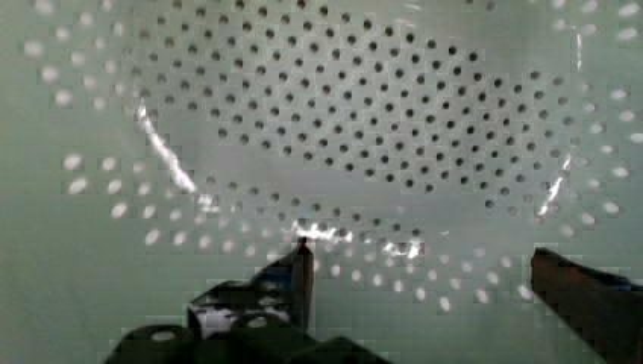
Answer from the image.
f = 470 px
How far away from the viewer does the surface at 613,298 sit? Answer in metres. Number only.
0.125
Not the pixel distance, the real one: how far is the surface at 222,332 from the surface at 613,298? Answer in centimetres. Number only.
10.2
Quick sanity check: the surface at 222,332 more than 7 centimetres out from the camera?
yes
